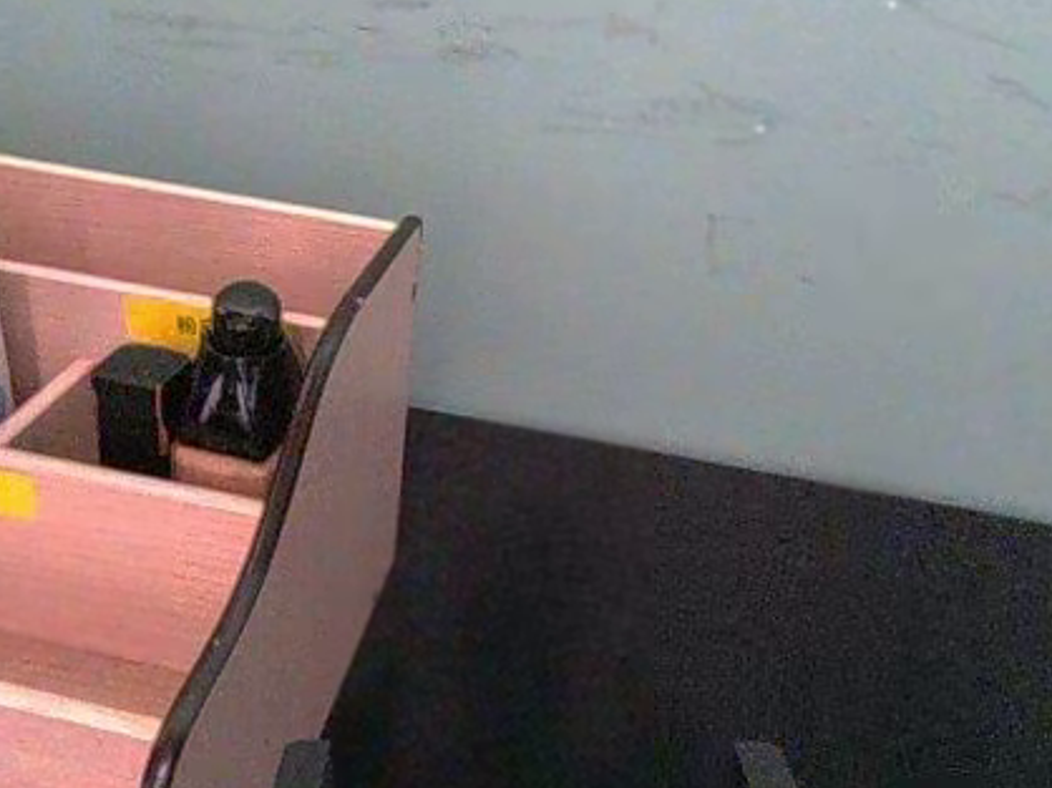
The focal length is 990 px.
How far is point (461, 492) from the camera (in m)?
0.429
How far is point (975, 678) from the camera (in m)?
0.367
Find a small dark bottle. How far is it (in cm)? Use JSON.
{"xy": [250, 373], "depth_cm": 24.2}
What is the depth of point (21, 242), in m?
0.336
